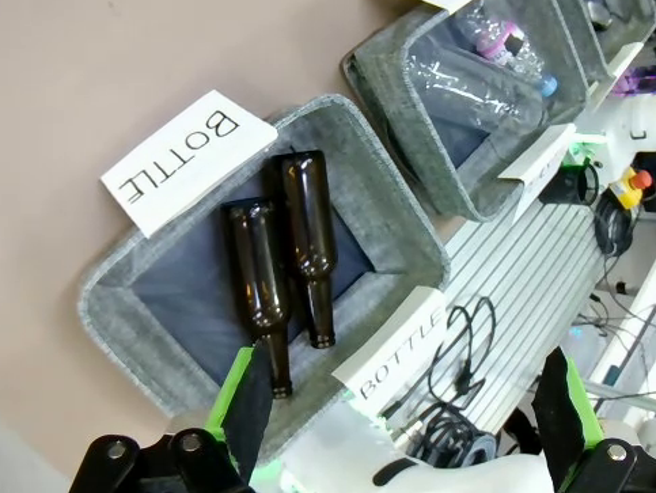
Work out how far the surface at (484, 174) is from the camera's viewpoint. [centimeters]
55.8
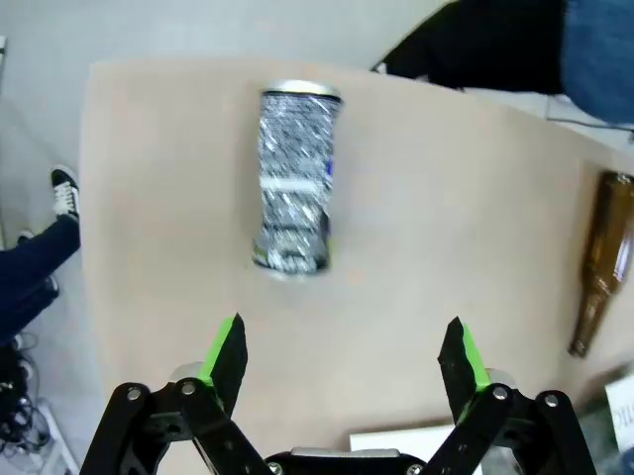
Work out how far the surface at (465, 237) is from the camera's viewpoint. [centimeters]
23.6
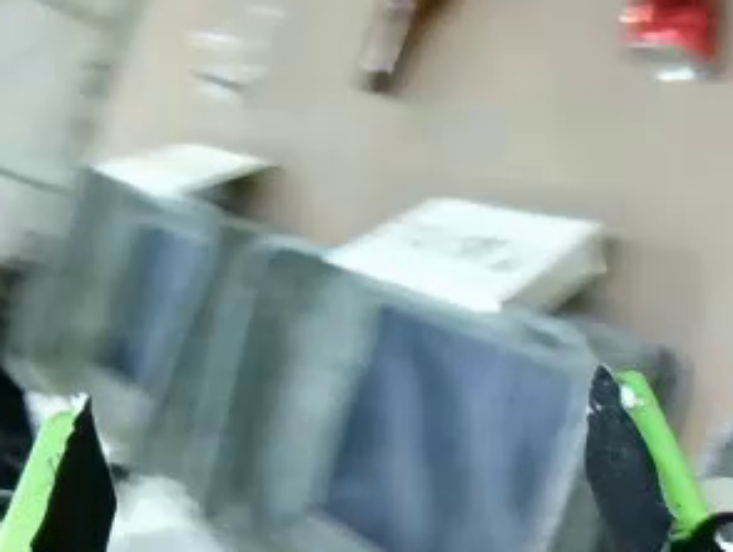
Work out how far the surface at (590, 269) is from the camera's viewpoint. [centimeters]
48.4
